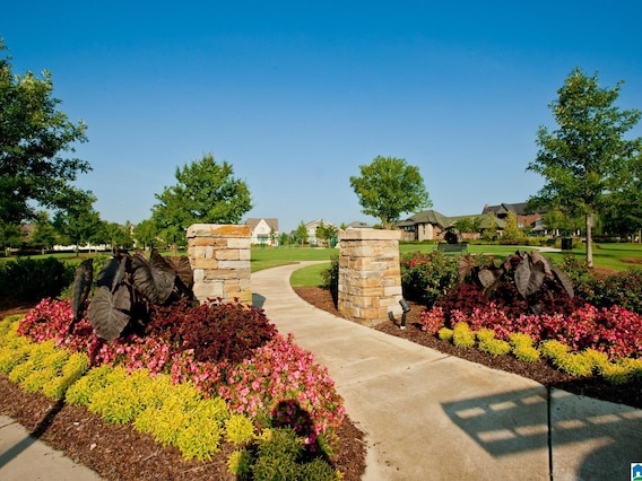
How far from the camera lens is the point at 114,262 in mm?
4315

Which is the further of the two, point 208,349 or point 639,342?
point 639,342

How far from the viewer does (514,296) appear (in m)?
5.88

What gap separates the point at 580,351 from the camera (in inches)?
183

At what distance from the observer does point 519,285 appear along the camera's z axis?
5.42 m

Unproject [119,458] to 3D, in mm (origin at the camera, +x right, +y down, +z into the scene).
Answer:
(-1648, 1785, 2676)

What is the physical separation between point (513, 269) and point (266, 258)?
2637cm

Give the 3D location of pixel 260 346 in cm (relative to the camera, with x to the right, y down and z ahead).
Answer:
(-73, 127, 395)

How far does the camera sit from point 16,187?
1022cm

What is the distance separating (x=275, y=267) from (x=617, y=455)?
18.8 meters

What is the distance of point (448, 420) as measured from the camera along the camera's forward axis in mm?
3326

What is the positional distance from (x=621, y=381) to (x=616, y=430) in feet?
3.91

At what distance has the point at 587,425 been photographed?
3194mm

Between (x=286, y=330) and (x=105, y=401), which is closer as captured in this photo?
(x=105, y=401)

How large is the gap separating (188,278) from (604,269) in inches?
595

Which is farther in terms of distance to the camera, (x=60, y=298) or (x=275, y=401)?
(x=60, y=298)

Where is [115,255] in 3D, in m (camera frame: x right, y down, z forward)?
(-2.83, 0.21, 4.51)

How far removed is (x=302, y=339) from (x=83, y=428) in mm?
3512

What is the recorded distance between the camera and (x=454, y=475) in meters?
2.58

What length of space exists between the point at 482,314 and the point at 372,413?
3.24 m

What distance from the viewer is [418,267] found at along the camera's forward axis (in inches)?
323

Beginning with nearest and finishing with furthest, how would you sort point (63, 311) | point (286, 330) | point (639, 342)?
point (639, 342) → point (63, 311) → point (286, 330)

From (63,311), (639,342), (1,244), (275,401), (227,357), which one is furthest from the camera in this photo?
(1,244)
